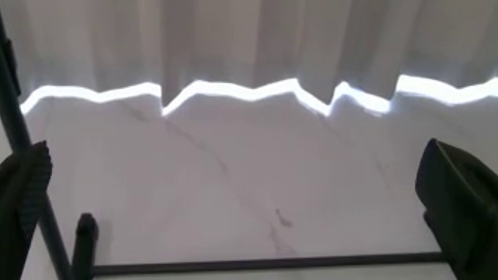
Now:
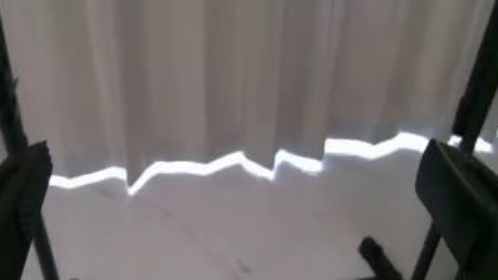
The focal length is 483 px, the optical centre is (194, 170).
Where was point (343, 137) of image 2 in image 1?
[421, 75]
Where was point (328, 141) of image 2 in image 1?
[402, 78]
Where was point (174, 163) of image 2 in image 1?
[216, 85]
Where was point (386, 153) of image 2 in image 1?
[471, 99]
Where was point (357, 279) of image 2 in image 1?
[419, 253]
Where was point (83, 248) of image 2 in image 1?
[104, 177]
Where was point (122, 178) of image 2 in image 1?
[156, 95]
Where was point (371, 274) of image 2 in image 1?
[436, 249]
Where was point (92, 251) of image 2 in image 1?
[113, 181]
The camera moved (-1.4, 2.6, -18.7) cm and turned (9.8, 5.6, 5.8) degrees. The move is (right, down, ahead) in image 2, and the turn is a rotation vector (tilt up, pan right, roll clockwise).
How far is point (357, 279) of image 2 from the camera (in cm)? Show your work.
Match in image 1: (419, 253)
Lens distortion: small
Without the rotation = (419, 253) rotated by (-9.8, -5.6, -5.8) degrees = (383, 315)
Shift in y = 315 - 279 = 36 px
Pixels from centre = 315 - 170 = 145 px
Depth = (focal length * move down - pixels from centre * move ahead) / shift = (483 * 2.6 - 145 * (-18.7)) / 36 = (1255.8 - (-2711.5)) / 36 = 3967.3 / 36 = 110.2 cm
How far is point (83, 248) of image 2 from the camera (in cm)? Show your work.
Match in image 1: (104, 177)
Lens distortion: small
Without the rotation = (104, 177) rotated by (-9.8, -5.6, -5.8) degrees = (57, 274)
Shift in x = 57 - 83 = -26 px
Pixels from centre = 57 - 194 = -137 px
Depth = (focal length * move right - pixels from centre * move ahead) / shift = (483 * (-1.4) - (-137) * (-18.7)) / (-26) = (-676.2 - 2561.9) / (-26) = -3238.1 / (-26) = 124.5 cm
